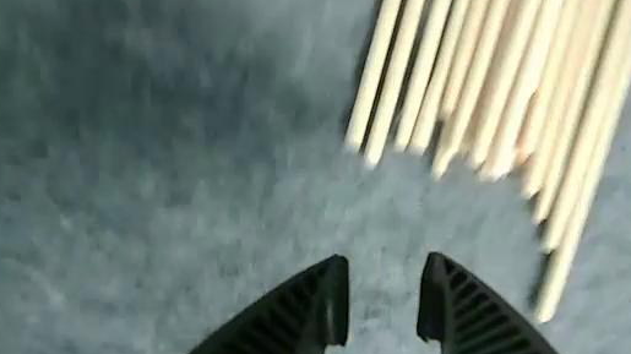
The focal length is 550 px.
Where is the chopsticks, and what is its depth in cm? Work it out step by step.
Location: (509, 43)
Endpoints: (376, 20), (625, 99)
Size in the image = sqrt((625 - 376)**2 + (99 - 20)**2) = 261 px
Real size ~ 8.9 cm
Depth = focal length * real size / size in the image = 550 * 8.9 / 261 = 18.8 cm
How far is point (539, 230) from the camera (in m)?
0.19
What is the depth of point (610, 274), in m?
0.19
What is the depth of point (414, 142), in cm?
18.1
